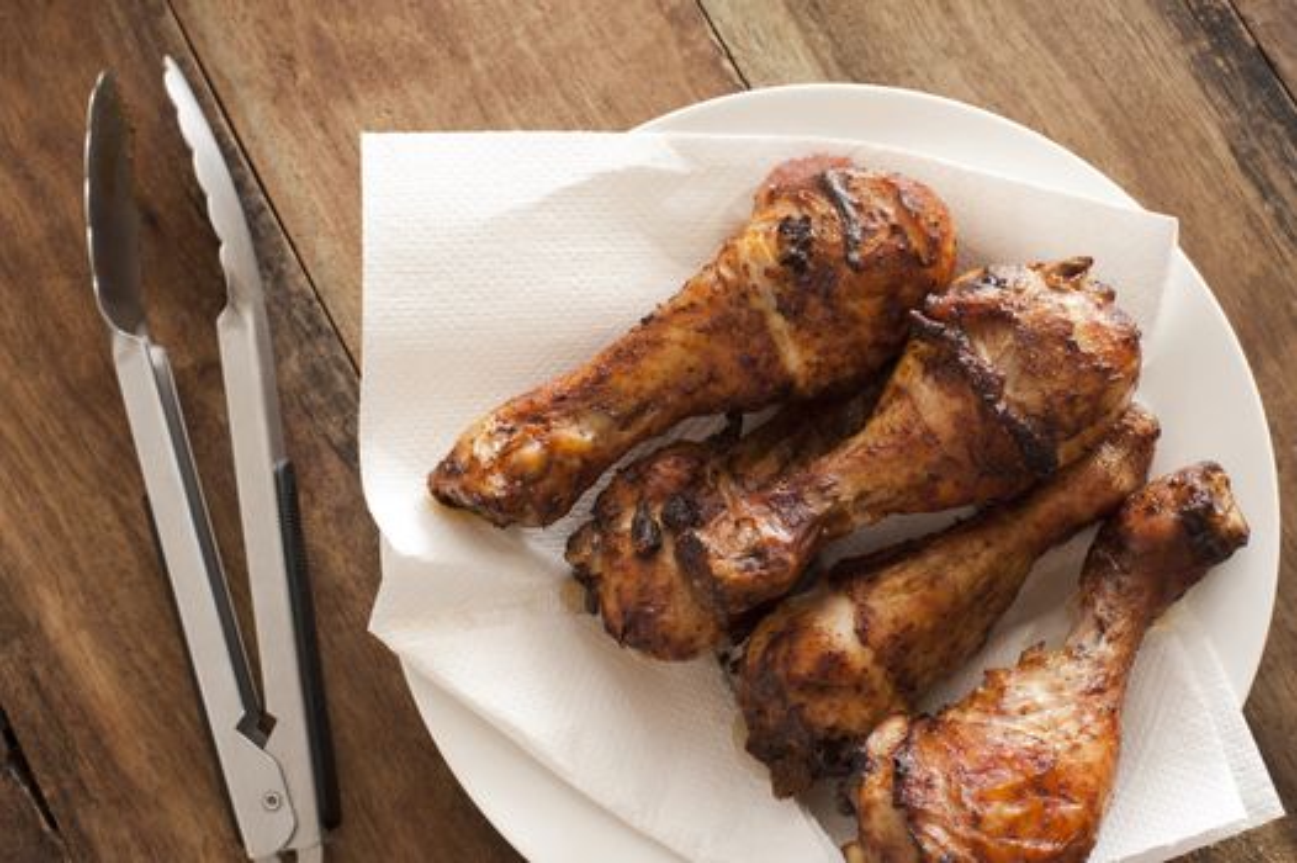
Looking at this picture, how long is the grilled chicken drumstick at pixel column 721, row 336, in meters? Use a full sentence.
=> In the real world, the longest dimension of the grilled chicken drumstick at pixel column 721, row 336 is about 0.135m.
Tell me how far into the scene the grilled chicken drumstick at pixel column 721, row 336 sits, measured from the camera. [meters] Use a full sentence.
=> Seen from the camera, the grilled chicken drumstick at pixel column 721, row 336 lies at a depth of 0.583m.
